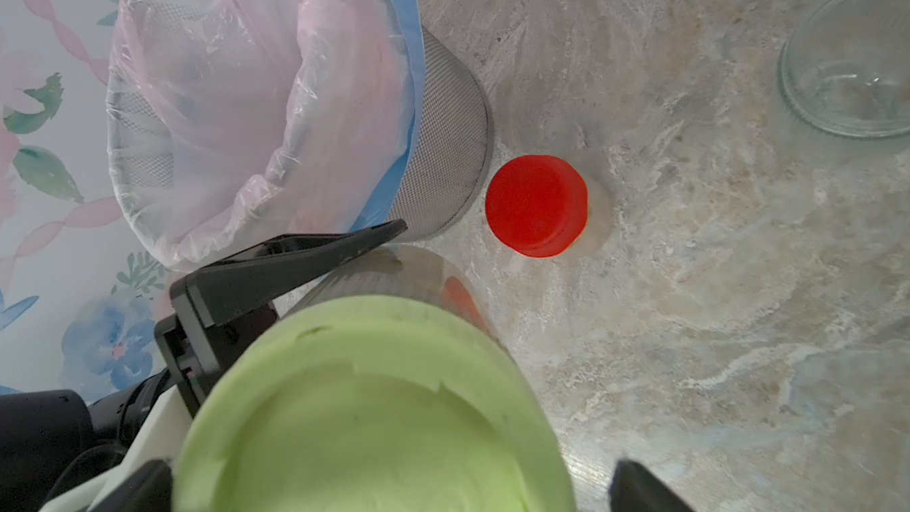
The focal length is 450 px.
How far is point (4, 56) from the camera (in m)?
0.538
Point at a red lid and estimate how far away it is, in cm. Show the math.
Pixel: (536, 199)
Opposite edges: (485, 206), (587, 206)
Size in the image = 587 - 485 = 102 px
True size ≈ 7.2 cm
Distance from the camera = focal length * true size / size in the image = 450 * 7.2 / 102 = 31.8 cm
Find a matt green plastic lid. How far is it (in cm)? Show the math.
Pixel: (375, 502)
Opposite edges: (177, 462), (563, 462)
Size in the image = 563 - 177 = 386 px
True size ≈ 7.1 cm
Distance from the camera = focal length * true size / size in the image = 450 * 7.1 / 386 = 8.3 cm
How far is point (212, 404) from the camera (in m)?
0.083
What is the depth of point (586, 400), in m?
0.416
